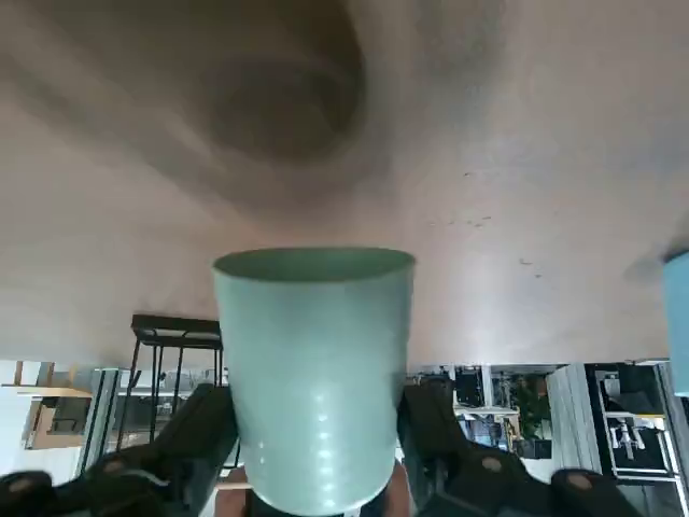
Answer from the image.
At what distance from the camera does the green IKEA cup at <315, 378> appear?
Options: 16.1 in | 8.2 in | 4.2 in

4.2 in

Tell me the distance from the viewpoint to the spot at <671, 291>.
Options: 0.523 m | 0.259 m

0.259 m

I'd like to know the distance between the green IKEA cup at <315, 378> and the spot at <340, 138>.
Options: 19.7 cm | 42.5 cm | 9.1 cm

9.1 cm

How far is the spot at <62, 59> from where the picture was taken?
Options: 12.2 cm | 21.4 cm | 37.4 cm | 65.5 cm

12.2 cm

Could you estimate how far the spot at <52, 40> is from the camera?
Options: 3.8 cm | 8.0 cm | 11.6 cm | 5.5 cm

11.6 cm

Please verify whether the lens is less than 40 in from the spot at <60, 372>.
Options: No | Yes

No

